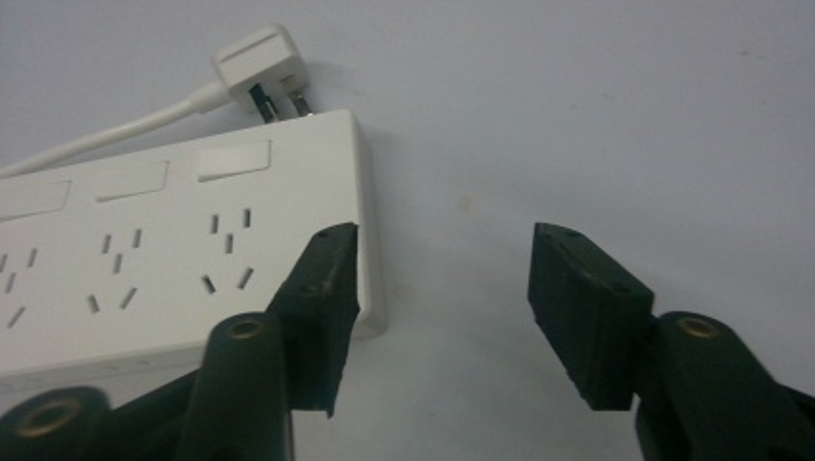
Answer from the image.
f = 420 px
To slide the power strip toward the centre of the photo, which side of it should I push, right or left?
1: left
2: right
Answer: 1
Which has less clearance from the photo's bottom edge, the power strip or the plug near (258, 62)?
1: the power strip
2: the plug
Answer: 1
